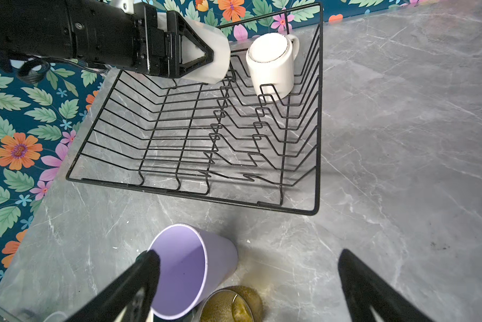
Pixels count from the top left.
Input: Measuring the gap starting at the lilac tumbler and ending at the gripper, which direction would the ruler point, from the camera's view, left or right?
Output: right
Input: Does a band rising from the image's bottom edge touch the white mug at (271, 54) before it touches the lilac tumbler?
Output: no
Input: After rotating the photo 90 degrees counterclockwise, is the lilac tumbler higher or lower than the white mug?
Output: lower
